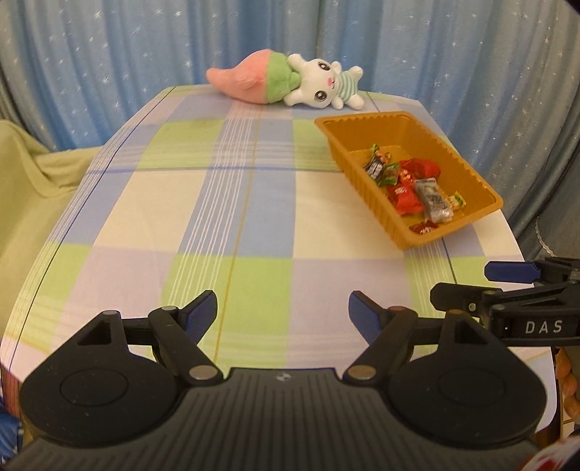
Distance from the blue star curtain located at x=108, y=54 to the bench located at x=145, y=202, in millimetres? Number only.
718
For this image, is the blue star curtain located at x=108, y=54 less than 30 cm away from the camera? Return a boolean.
False
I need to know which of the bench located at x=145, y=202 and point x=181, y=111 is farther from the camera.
point x=181, y=111
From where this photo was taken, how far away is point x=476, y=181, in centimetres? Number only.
34.5
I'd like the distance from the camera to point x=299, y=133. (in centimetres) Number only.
51.1
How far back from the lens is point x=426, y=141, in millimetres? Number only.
428
